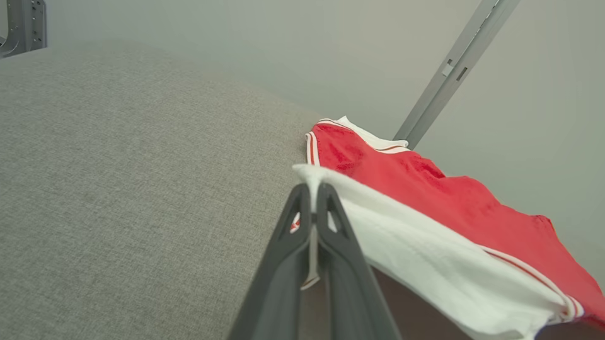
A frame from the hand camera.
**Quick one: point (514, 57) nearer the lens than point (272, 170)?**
no

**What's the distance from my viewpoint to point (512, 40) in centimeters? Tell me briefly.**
About 60.3 cm.

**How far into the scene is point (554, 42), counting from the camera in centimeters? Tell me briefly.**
I'd estimate 59.2 cm.

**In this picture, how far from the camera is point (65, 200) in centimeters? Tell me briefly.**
Approximately 19.4 cm.

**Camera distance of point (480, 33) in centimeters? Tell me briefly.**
Estimated at 60.3 cm.

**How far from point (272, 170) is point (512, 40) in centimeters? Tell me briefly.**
Around 59.7 cm, point to point.

